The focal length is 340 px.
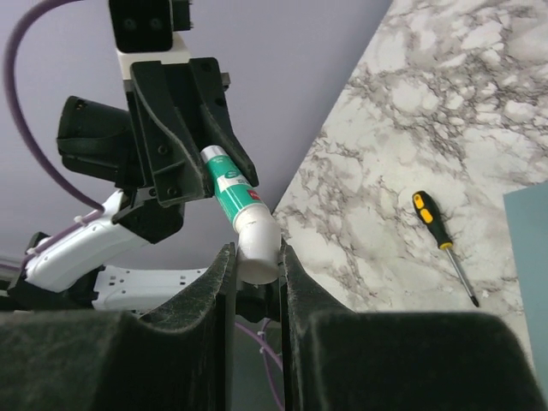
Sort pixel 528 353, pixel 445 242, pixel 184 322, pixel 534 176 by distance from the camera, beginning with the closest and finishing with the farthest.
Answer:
pixel 184 322
pixel 528 353
pixel 534 176
pixel 445 242

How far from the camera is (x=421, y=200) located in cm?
42.8

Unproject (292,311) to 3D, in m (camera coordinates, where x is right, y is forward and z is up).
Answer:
(0.004, 0.077, -0.024)

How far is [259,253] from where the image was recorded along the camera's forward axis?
5.42 inches

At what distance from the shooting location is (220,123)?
0.709ft

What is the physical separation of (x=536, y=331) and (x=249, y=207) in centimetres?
31.2

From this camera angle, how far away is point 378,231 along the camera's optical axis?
50.7 centimetres

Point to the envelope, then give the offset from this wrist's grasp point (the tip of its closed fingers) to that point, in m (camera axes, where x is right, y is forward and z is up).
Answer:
(531, 282), offset (0.252, 0.171, -0.053)

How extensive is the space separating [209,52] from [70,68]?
0.25m

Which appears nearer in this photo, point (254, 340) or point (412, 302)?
point (412, 302)

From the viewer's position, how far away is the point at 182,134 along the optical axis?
204mm

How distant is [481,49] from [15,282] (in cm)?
68.5

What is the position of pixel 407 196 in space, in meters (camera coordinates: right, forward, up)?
(0.188, 0.482, 0.016)

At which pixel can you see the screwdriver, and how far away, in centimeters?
[438, 235], 40.3 centimeters

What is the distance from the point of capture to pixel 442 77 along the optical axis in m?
0.49

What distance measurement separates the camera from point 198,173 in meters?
0.18

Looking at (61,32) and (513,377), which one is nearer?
(513,377)

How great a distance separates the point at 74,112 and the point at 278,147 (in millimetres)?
524

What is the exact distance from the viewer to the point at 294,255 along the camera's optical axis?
0.422 feet
